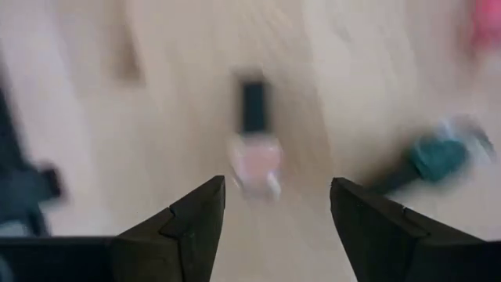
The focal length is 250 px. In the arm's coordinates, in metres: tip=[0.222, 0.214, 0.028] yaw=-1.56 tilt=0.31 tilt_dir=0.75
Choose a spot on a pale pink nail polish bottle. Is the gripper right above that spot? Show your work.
Pale pink nail polish bottle: pixel (254, 145)
Where the gripper would land: (282, 169)
Gap right in the picture ≈ -0.015 m
Gap up in the picture ≈ 0.012 m
Picture right, in the arm's axes = (cos(yaw), sin(yaw)) = (cos(-1.56), sin(-1.56)) = (0.011, -1.000)
Picture up, in the arm's axes = (-sin(yaw), cos(yaw)) = (1.000, 0.011)
Move = gap right × picture right + gap up × picture up = -0.015 × (0.011, -1.000) + 0.012 × (1.000, 0.011) = (0.012, 0.015) m
Target = tip + move = (0.222, 0.214) + (0.012, 0.015) = (0.234, 0.229) m
Distance to move = √(0.012² + 0.015²) = 0.019 m
Lined up (within 0.02 m)? 0.019 < 0.02, so yes
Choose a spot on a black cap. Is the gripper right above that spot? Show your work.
Black cap: pixel (254, 95)
Where the gripper would land: (282, 169)
Gap right in the picture ≈ -0.016 m
Gap up in the picture ≈ 0.039 m
Picture right, in the arm's axes = (cos(yaw), sin(yaw)) = (cos(-1.56), sin(-1.56)) = (0.011, -1.000)
Picture up, in the arm's axes = (-sin(yaw), cos(yaw)) = (1.000, 0.011)
Move = gap right × picture right + gap up × picture up = -0.016 × (0.011, -1.000) + 0.039 × (1.000, 0.011) = (0.039, 0.016) m
Target = tip + move = (0.222, 0.214) + (0.039, 0.016) = (0.261, 0.230) m
Distance to move = √(0.039² + 0.016²) = 0.042 m
Lined up (within 0.02 m)? 0.042 ≥ 0.02, so no
